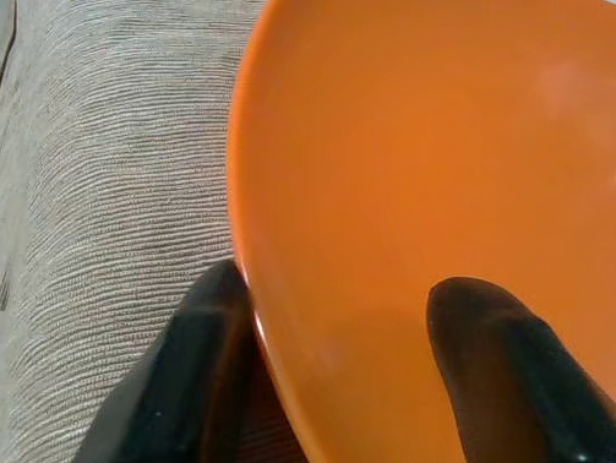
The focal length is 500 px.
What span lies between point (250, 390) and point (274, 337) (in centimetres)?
1.0

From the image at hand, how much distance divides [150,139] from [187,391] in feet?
0.245

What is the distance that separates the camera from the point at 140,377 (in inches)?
2.64

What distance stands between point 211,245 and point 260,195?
0.017m

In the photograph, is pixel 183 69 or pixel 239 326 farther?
pixel 183 69

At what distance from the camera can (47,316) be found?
9.9 cm

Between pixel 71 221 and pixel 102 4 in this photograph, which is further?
pixel 102 4

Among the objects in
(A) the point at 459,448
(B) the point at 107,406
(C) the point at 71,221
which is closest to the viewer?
(B) the point at 107,406

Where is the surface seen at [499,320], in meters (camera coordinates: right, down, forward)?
(0.029, 0.014, 0.076)

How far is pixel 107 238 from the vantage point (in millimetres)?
104

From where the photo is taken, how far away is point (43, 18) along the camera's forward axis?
15.8 centimetres

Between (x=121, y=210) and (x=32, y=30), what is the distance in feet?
0.330

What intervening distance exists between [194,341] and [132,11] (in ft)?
0.385

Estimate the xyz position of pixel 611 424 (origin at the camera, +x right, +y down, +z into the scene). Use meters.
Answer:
(0.037, 0.024, 0.060)

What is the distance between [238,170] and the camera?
11.5cm

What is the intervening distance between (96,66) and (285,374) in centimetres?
10.0

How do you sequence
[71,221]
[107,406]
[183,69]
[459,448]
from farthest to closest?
[183,69], [71,221], [459,448], [107,406]

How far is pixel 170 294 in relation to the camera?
3.83 inches

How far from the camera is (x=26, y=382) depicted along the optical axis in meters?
0.096

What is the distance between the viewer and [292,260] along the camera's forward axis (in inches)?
4.16

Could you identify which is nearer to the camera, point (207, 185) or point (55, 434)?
point (55, 434)

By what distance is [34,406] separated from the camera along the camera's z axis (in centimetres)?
9.1

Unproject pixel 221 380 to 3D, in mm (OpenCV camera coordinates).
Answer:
(-12, 21, 68)
